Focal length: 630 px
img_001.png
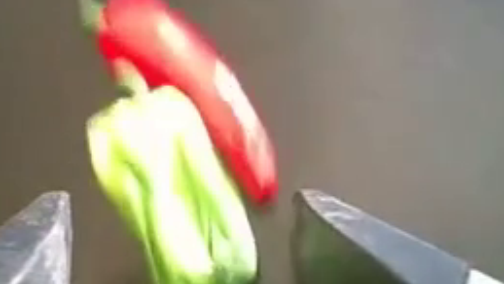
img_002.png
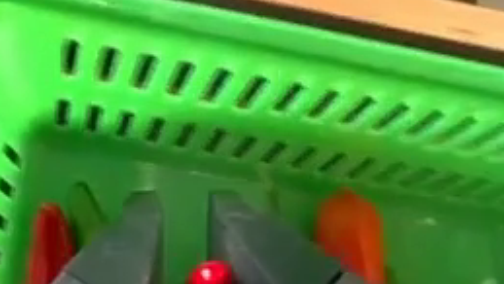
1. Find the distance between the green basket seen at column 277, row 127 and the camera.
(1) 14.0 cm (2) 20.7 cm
(1) 14.0 cm
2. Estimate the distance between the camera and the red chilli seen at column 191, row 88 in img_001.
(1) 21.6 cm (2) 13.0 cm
(2) 13.0 cm
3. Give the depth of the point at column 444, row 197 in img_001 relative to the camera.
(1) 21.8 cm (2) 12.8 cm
(2) 12.8 cm
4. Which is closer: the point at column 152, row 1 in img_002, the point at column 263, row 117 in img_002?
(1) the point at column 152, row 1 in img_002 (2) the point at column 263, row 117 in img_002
(1) the point at column 152, row 1 in img_002
